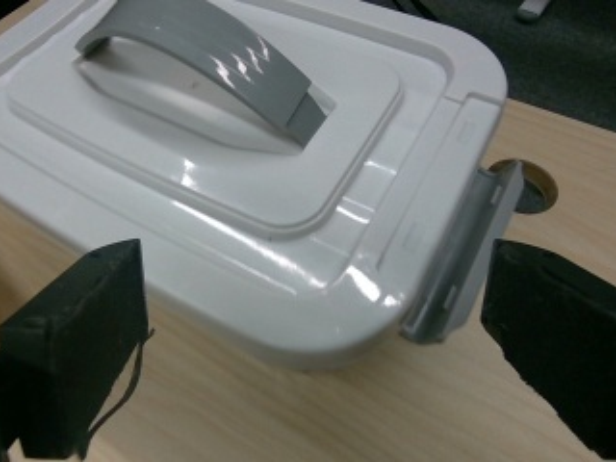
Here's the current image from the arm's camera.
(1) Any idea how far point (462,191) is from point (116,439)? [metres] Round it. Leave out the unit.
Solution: 0.22
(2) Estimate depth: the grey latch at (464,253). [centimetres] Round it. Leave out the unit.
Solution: 17
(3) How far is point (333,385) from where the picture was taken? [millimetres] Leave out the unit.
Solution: 243
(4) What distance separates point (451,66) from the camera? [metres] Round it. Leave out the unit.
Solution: 0.19
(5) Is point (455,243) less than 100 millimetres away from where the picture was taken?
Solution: no
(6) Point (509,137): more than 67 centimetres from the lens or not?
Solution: no
